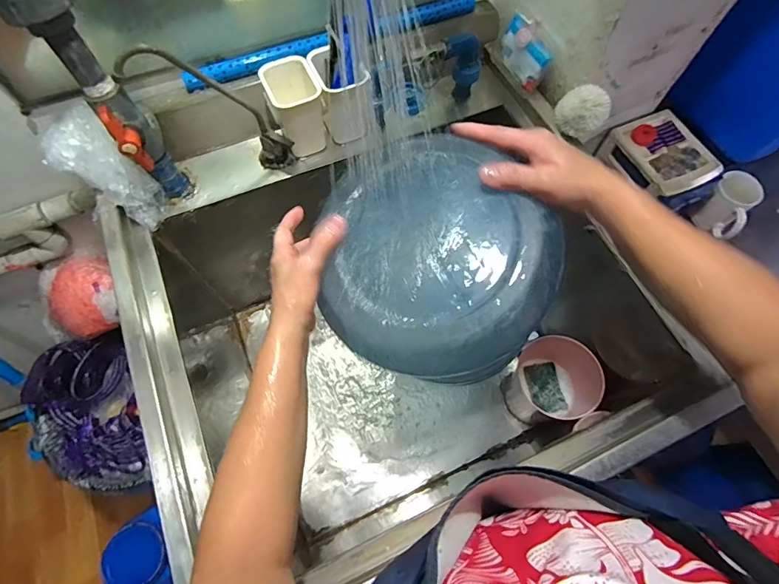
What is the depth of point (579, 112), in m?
0.595
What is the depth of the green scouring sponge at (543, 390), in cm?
80.3
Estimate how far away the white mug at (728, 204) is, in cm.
81.6
